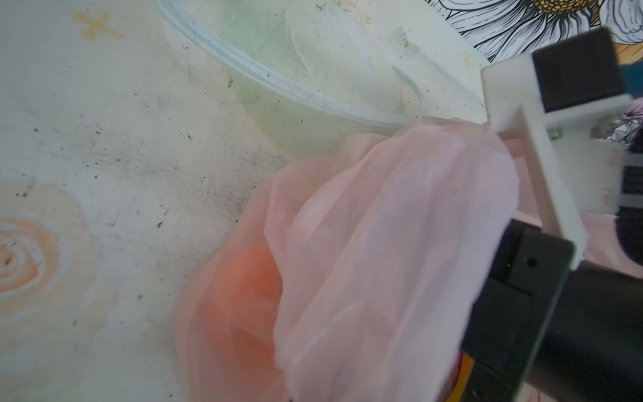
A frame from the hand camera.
Prompt: Which has the larger distance to the camera, the point at column 82, row 292 or the point at column 254, row 150?
Response: The point at column 254, row 150.

Prompt: For my depth test, please say which of the point at column 100, row 2 and the point at column 109, row 174 is the farther object.
Response: the point at column 100, row 2

Prompt: Determine whether the point at column 139, row 123 or the point at column 113, row 357 is closer to the camera.
Response: The point at column 113, row 357 is nearer the lens.

